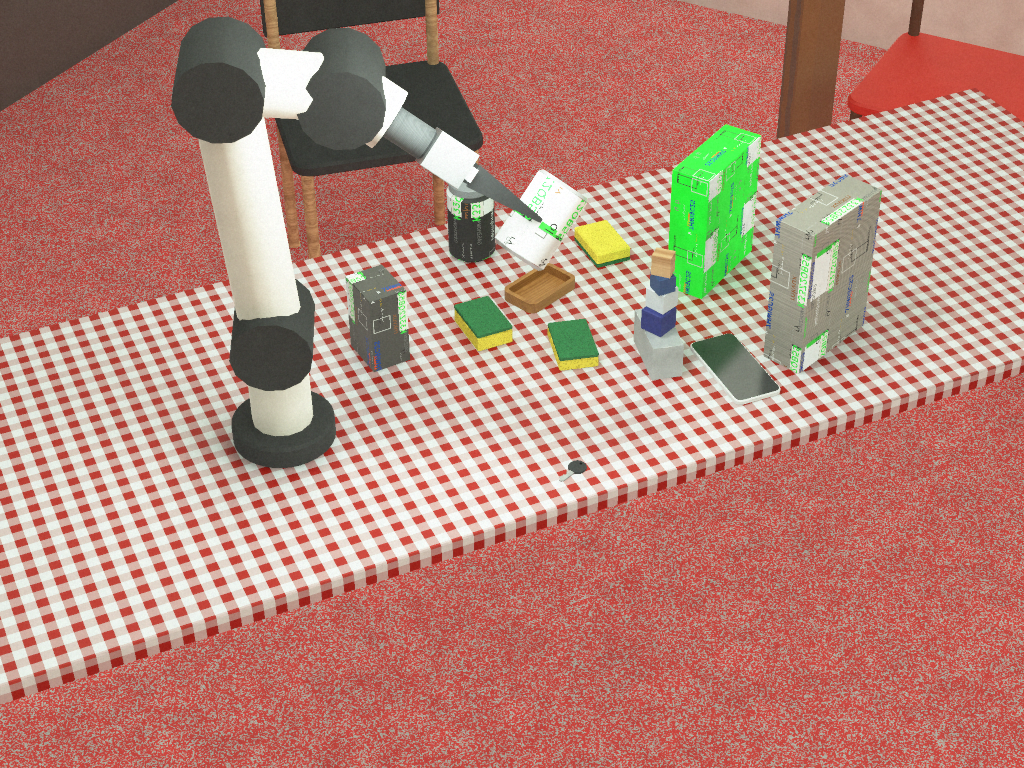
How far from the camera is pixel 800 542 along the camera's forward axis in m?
3.610

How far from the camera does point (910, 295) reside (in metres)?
2.685

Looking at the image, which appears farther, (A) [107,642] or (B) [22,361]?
(B) [22,361]

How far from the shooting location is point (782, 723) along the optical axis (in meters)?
3.231

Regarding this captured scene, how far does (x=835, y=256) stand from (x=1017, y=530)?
4.573 feet

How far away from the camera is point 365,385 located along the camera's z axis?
252.4cm

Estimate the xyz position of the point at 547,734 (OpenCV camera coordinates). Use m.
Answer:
(0.065, 0.637, 3.216)

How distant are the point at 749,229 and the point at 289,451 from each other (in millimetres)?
837

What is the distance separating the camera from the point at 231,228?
2.181 meters

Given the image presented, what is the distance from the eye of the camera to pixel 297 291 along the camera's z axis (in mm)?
2327

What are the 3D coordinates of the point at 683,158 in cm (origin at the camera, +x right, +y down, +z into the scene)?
(46.7, -61.4, 481.4)

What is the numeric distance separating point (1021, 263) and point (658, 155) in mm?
2159

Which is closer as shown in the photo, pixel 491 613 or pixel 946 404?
pixel 491 613

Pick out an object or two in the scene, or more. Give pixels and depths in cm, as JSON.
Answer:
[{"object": "block", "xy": [663, 262], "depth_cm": 245.1}, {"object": "sponge", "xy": [602, 243], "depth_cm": 276.2}]

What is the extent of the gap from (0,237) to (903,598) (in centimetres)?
247.0

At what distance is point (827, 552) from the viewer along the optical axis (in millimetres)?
3586

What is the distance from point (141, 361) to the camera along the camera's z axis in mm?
2574

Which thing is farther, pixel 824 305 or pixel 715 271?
pixel 715 271
